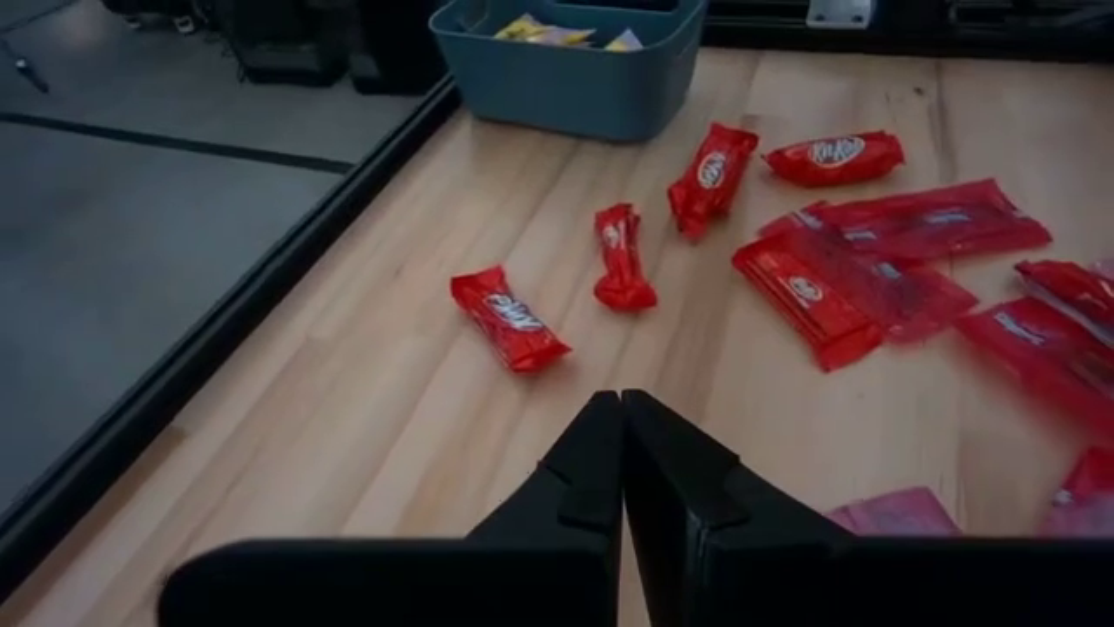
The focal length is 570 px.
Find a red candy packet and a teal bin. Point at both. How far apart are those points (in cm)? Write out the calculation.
Red candy packet: pixel (528, 345), depth ≈ 29.4 cm
Teal bin: pixel (589, 93), depth ≈ 40.8 cm
Offset across the image ≈ 18.2 cm
Depth offset = 40.8 - 29.4 = 11.4 cm
Straight-line distance = sqrt(offset across the image^2 + depth offset^2) = sqrt(18.2^2 + 11.4^2) = 21.5 cm
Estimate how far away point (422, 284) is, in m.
0.360
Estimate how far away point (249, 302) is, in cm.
34.8
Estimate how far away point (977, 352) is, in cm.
27.8
